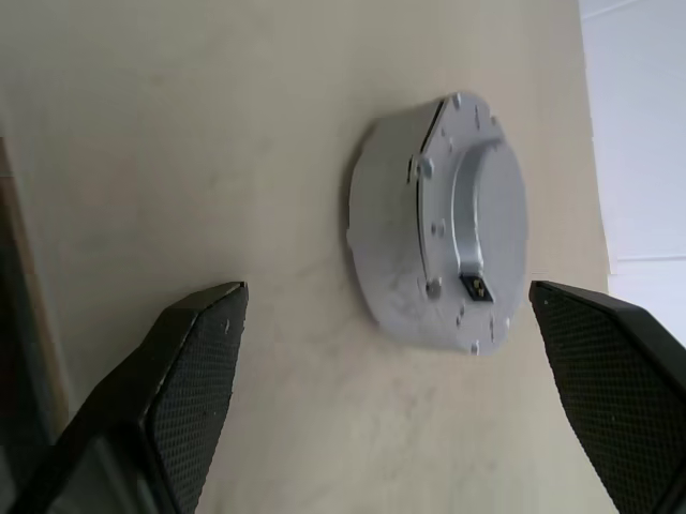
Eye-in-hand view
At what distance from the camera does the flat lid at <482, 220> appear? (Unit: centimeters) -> 13.2cm
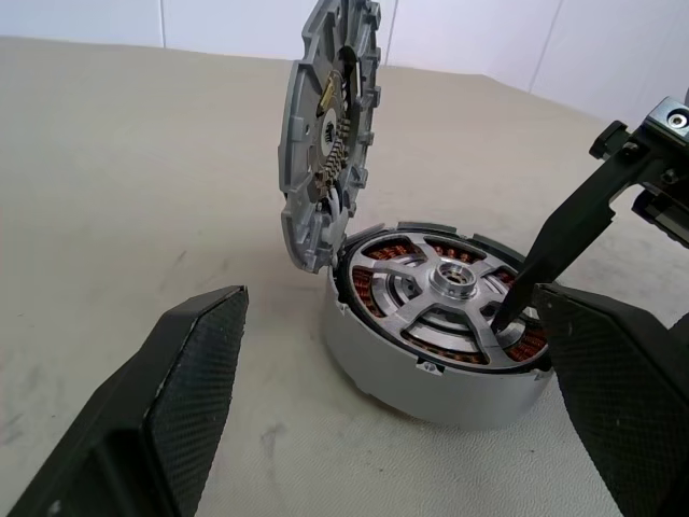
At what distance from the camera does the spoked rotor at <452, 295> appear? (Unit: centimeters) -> 16.4cm
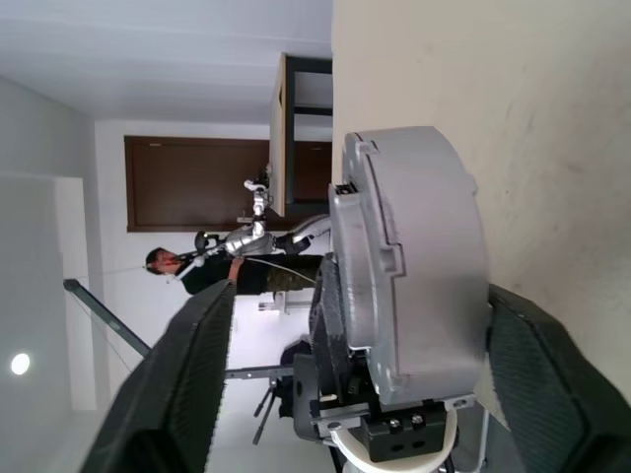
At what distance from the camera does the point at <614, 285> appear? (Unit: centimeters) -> 15.0cm
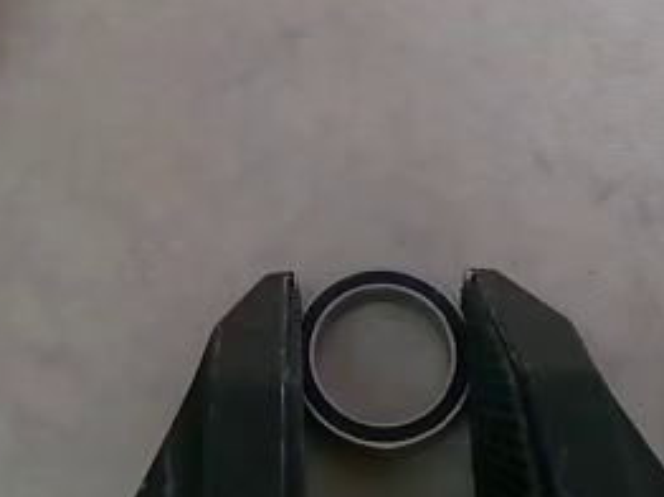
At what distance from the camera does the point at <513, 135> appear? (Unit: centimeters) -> 12.1cm
